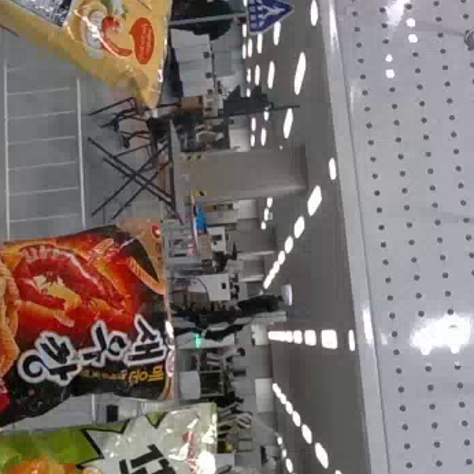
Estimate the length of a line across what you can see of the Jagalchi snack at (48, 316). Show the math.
Physical size ~ 13.4 cm
Edges: (41, 239), (58, 404)
Size in the image = sqrt((58 - 41)**2 + (404 - 239)**2) = 166 px
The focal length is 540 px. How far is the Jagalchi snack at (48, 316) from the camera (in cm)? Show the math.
Depth = focal length * physical size / size in the image = 540 * 13.4 / 166 = 43.6 cm
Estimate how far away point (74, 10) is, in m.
0.487
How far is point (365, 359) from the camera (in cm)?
47.4
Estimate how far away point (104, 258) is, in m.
0.450
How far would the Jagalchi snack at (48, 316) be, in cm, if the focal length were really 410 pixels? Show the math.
Depth = focal length * physical size / size in the image = 410 * 13.4 / 166 = 33.1 cm
